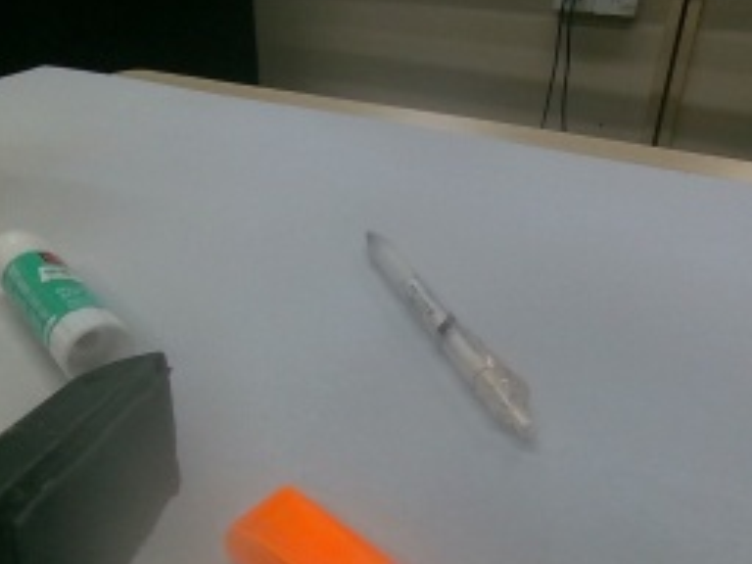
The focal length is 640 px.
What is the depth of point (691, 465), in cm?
19.5
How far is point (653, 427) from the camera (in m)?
0.208
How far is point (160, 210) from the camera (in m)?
0.346
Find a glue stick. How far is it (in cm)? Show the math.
Pixel: (80, 330)
Opposite edges: (30, 325), (77, 281)
Apparent size = sqrt((77 - 30)^2 + (325 - 281)^2) = 64 px
True size: about 2.2 cm
Distance from the camera = focal length * true size / apparent size = 640 * 2.2 / 64 = 22.0 cm
